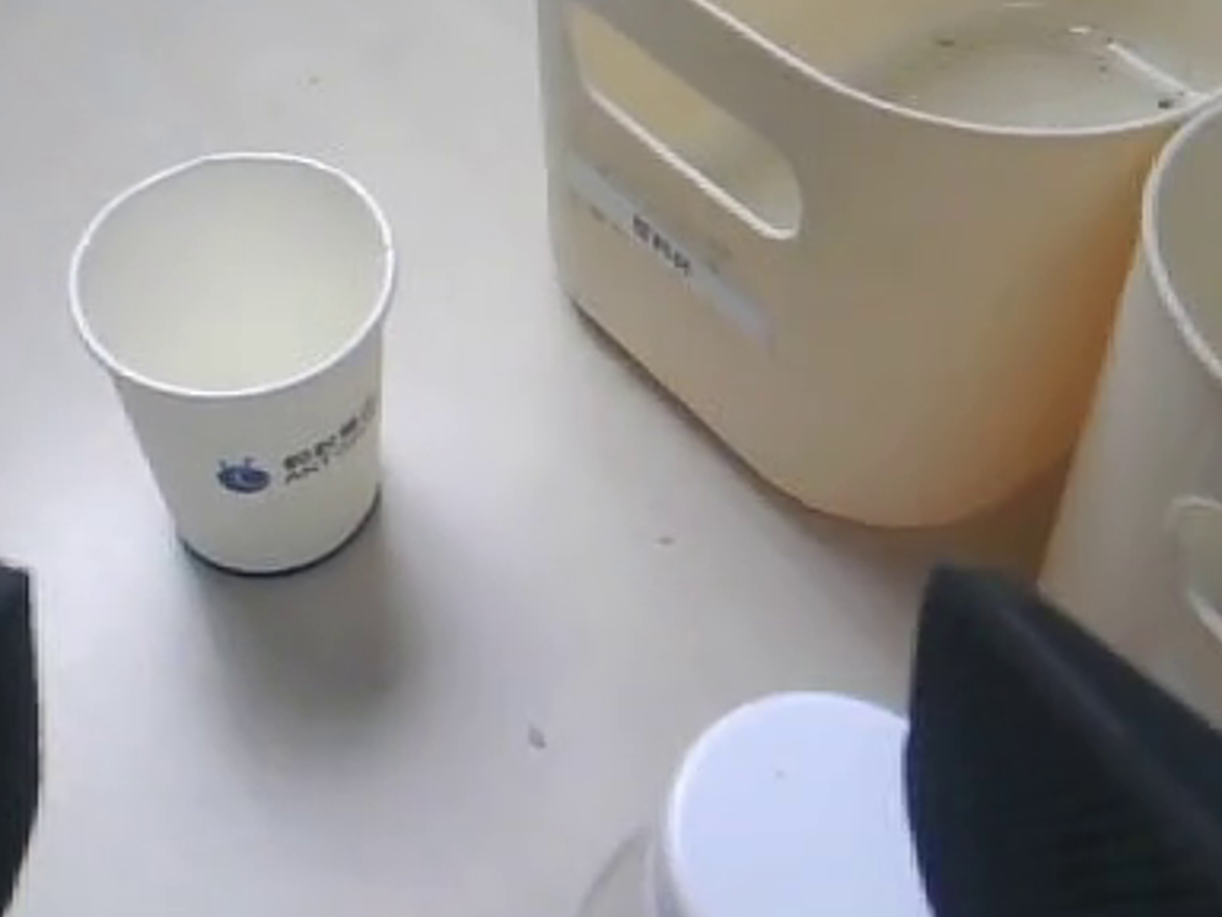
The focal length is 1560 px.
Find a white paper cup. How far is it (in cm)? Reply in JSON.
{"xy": [230, 281], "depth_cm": 38.1}
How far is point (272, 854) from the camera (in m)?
0.335
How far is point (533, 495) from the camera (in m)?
0.400
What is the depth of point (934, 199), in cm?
29.8
